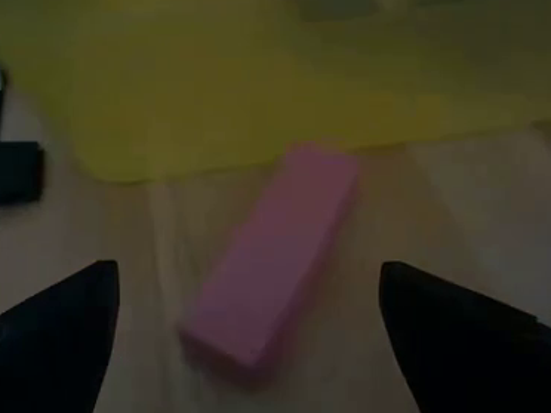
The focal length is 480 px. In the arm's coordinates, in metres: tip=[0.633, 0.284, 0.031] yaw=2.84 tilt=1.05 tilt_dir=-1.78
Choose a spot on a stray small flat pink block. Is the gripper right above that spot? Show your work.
Stray small flat pink block: at (270, 253)
Spot straight below the gripper: (260, 320)
Gap right in the image ≈ 0.004 m
Gap up in the image ≈ 0.020 m
Image right, in the arm's axes = (cos(yaw), sin(yaw)) = (cos(2.84), sin(2.84)) = (-0.955, 0.297)
Image up, in the arm's axes = (-sin(yaw), cos(yaw)) = (-0.297, -0.955)
Move = gap right × image right + gap up × image up = 0.004 × (-0.955, 0.297) + 0.020 × (-0.297, -0.955) = (-0.010, -0.018) m
Target = tip + move = (0.633, 0.284) + (-0.010, -0.018) = (0.623, 0.266) m
Length of the move = √((-0.010)² + (-0.018)²) = 0.021 m
Lined up (within 0.02 m)? 0.021 ≥ 0.02, so no
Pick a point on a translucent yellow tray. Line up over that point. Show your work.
Translucent yellow tray: at (323, 61)
Spot straight below the gripper: (260, 320)
Gap right in the image ≈ 0.025 m
Gap up in the image ≈ 0.065 m
Image right, in the arm's axes = (cos(yaw), sin(yaw)) = (cos(2.84), sin(2.84)) = (-0.955, 0.297)
Image up, in the arm's axes = (-sin(yaw), cos(yaw)) = (-0.297, -0.955)
Move = gap right × image right + gap up × image up = 0.025 × (-0.955, 0.297) + 0.065 × (-0.297, -0.955) = (-0.043, -0.055) m
Target = tip + move = (0.633, 0.284) + (-0.043, -0.055) = (0.590, 0.229) m
Length of the move = √((-0.043)² + (-0.055)²) = 0.070 m
Lined up before the move (within 0.02 m)? 0.070 ≥ 0.02, so no
